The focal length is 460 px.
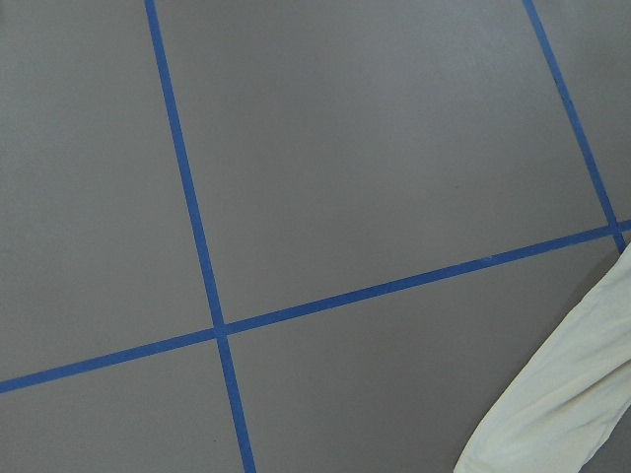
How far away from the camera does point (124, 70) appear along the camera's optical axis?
0.465m

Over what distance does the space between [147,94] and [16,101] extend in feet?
0.424

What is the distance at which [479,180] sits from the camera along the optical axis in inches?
18.04

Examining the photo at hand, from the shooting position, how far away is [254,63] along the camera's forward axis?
1.548 feet

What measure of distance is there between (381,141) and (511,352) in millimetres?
238

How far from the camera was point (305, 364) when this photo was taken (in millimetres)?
419

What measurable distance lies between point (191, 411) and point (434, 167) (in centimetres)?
32.5

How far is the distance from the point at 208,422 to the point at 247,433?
36mm

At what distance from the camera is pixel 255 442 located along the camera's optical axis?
40.5 cm

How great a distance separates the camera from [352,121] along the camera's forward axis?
1.524ft

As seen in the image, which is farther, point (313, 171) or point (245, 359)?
point (313, 171)

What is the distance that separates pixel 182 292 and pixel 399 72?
31.1cm

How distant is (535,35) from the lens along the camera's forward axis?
0.491 m

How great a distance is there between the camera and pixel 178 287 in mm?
427

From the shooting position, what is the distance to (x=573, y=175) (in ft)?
1.521

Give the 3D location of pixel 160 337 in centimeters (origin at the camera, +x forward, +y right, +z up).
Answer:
(41.8, -14.2, -9.0)

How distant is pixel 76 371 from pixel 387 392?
0.920 ft

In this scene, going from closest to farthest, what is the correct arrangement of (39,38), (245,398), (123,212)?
(245,398) < (123,212) < (39,38)

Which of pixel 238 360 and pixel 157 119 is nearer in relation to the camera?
pixel 238 360

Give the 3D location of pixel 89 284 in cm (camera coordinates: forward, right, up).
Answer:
(42.4, -21.0, -4.2)

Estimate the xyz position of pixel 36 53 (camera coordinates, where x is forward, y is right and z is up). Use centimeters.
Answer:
(46.4, -28.4, 18.9)

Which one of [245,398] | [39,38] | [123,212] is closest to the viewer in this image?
[245,398]
